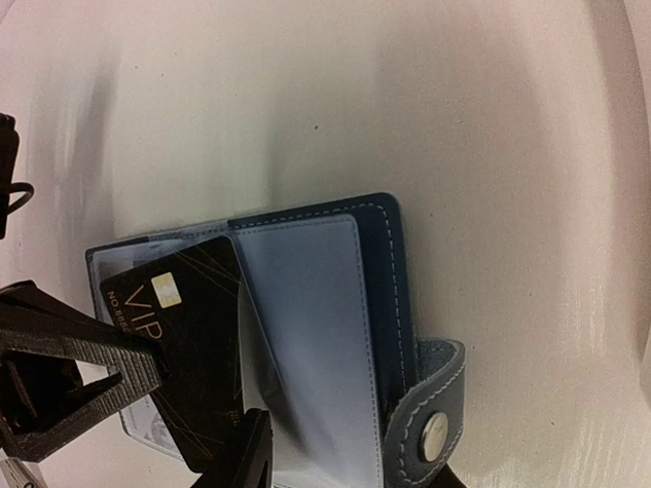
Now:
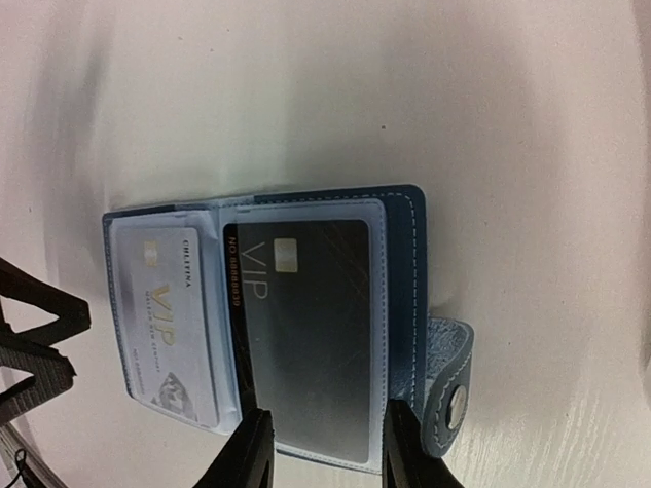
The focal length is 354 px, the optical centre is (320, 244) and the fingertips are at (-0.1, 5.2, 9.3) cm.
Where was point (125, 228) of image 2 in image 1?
[106, 262]
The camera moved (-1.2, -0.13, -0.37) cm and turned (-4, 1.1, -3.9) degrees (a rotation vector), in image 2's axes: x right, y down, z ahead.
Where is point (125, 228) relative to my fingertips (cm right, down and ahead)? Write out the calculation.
Match in image 1: (106, 262)
Lens distortion: too large to triangulate
Depth ≈ 14.4 cm
Right of the camera ≈ -8.8 cm
Down from the camera ≈ -0.7 cm
Offset = (right, down, depth) - fingertips = (-8.8, -0.7, 14.4) - (-0.1, 5.2, 9.3) = (-8.7, -5.9, 5.1) cm
Would the fingertips close on that exact spot? no
